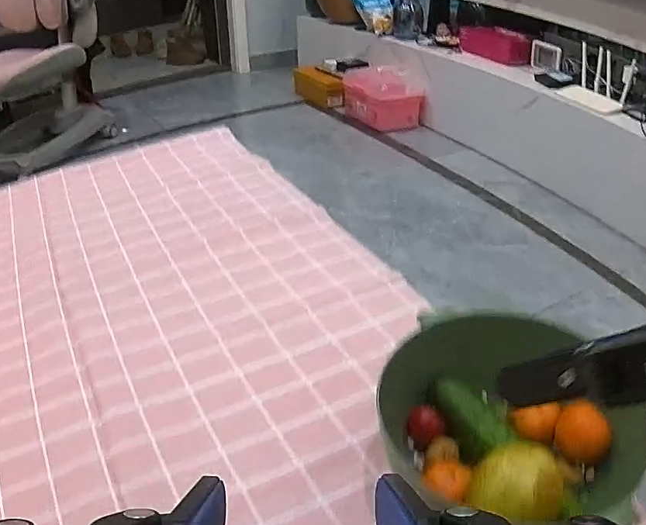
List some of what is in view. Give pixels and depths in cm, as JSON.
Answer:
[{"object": "green bowl", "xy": [483, 350], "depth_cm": 43.9}, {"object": "yellow fruit", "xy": [518, 481], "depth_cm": 30.6}, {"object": "pink chair", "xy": [33, 59], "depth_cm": 180.9}, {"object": "pink checked cloth", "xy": [111, 330], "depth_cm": 55.2}]

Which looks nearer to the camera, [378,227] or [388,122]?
[378,227]

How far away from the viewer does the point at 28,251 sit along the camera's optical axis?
693 millimetres

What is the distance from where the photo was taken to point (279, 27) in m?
2.96

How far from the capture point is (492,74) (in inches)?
71.49

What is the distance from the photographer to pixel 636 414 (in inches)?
13.89

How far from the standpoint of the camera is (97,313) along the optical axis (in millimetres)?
578

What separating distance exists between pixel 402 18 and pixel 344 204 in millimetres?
1056

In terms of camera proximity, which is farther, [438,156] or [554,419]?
[438,156]

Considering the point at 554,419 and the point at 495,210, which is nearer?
the point at 554,419

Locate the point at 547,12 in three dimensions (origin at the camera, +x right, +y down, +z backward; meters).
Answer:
(0.782, -0.901, -1.798)

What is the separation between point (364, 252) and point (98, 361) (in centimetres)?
31.9

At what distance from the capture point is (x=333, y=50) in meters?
2.61

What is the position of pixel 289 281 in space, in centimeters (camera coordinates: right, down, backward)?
(-3.6, 2.0, -61.9)

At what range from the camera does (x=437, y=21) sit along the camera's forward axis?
2.28 meters

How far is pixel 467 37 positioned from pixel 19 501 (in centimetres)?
211.7

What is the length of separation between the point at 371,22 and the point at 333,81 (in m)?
0.31

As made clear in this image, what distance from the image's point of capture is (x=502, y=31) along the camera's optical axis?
1981mm
